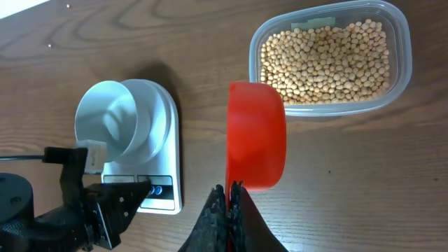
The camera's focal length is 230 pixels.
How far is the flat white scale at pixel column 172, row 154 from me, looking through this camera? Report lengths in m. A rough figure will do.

Somewhere near 0.35 meters.

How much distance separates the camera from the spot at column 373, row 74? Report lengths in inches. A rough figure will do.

10 inches, roughly.

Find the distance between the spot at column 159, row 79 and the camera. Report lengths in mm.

401 millimeters or so.

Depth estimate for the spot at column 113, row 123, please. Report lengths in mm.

378 millimeters or so.

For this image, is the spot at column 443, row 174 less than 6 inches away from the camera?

nope

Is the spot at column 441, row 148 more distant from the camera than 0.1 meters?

yep

